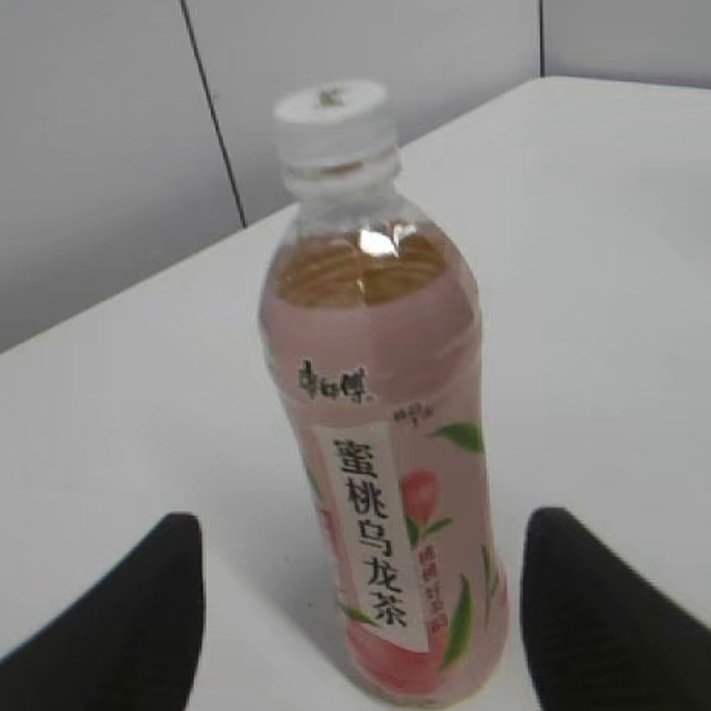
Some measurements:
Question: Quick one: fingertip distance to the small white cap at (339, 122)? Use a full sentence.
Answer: The straight-line distance between the gripper tips and the small white cap at (339, 122) is 0.102 m.

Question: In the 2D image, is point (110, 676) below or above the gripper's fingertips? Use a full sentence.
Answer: In the 2D image, point (110, 676) is below the gripper's fingertips.

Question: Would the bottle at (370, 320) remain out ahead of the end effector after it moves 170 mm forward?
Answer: no

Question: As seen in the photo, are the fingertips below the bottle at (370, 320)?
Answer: Yes.

